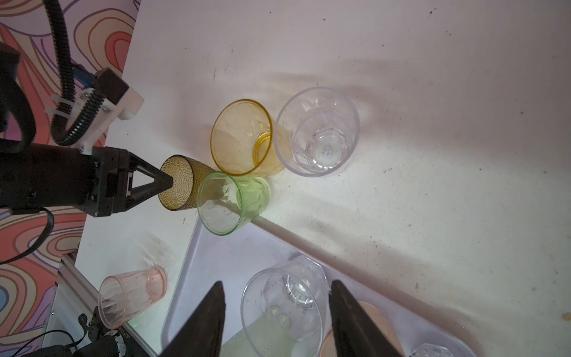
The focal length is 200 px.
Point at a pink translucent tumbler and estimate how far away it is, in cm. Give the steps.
Position in the image: (129, 291)
Opposite edges: (118, 274), (142, 311)
Size in the image = √((142 - 118)² + (311 - 274)²) = 44 px
Real size ≈ 7.0 cm
Depth = focal length × real size / size in the image = 200 × 7.0 / 44 = 31.8 cm
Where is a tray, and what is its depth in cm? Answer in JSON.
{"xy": [229, 258], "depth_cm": 32.1}
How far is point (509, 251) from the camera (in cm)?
19.6
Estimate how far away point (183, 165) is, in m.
0.282
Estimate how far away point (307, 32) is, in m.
0.310
